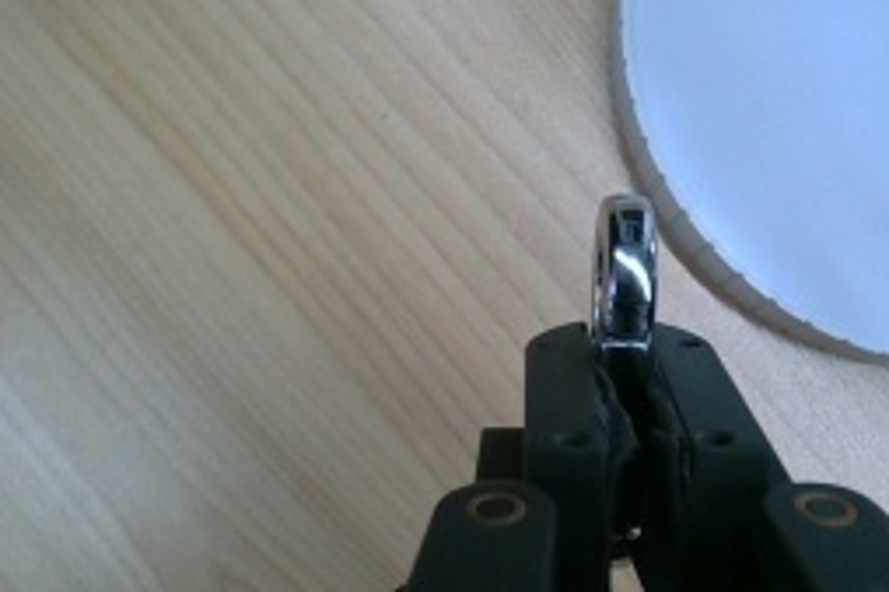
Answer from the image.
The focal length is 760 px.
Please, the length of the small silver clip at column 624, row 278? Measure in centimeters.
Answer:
Judging from the image, the small silver clip at column 624, row 278 is about 2.0 cm long.
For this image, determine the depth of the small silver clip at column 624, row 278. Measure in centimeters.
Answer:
The estimated depth of the small silver clip at column 624, row 278 from the camera is 9.7 cm.
